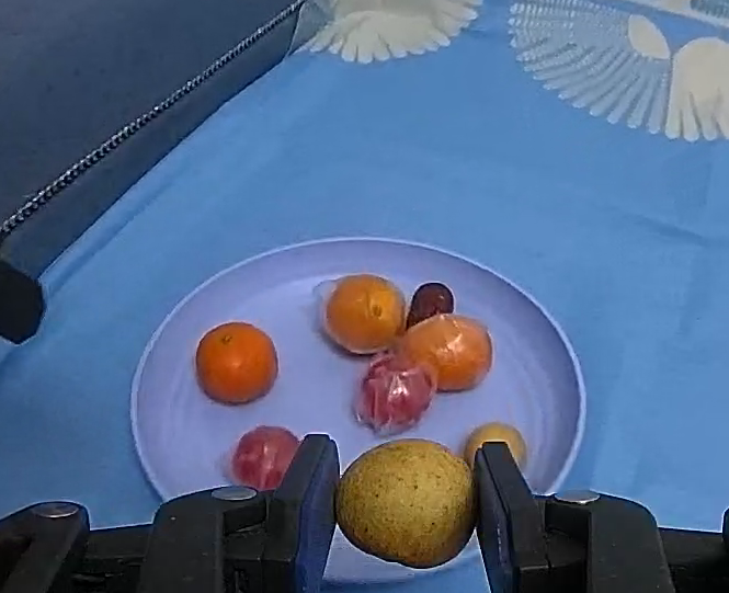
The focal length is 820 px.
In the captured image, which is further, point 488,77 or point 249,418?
point 488,77

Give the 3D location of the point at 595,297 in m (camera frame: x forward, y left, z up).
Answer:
(0.427, -0.123, -0.001)

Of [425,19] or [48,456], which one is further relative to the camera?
[425,19]

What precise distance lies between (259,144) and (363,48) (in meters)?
0.162

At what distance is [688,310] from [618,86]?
24.1cm

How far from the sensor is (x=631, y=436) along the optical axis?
354 millimetres

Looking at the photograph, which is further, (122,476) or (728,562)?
(122,476)

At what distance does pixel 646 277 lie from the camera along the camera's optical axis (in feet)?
1.432

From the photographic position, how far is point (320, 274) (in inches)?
16.78

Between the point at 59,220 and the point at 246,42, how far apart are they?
0.221m

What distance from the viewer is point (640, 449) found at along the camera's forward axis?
0.349 metres

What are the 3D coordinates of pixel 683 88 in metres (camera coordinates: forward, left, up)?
(0.578, -0.242, 0.158)

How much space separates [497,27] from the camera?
0.651 meters

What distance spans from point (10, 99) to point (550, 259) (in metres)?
0.309

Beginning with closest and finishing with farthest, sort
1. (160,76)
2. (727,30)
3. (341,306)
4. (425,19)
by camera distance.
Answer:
(341,306) → (160,76) → (727,30) → (425,19)

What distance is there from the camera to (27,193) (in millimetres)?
424

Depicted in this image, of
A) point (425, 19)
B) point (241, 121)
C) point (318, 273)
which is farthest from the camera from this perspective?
point (425, 19)

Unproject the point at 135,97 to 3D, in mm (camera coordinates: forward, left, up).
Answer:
(494, 145, 125)

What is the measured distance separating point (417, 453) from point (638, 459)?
24.3 cm

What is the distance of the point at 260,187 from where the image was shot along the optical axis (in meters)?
0.506

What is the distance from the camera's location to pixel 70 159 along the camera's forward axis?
45.1 cm

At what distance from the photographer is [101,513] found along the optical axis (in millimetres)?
329

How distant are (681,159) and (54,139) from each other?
1.299 feet
